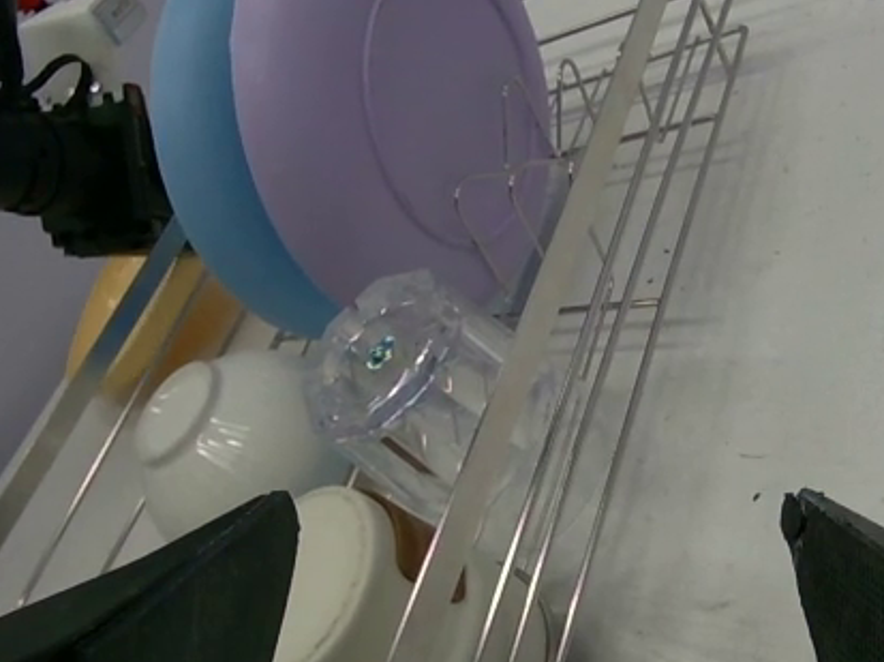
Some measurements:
The blue plate near column 206, row 170, as compared with the purple plate near column 382, row 31, is found further to the left in the image.
The vertical direction in the picture that takes the purple plate near column 382, row 31 to the white bowl near column 223, row 433 is down.
The white bowl near column 223, row 433 is, relative to the gripper in this image, on the left.
Vertical direction in the photo, the blue plate near column 206, row 170 to the purple plate near column 382, row 31: up.
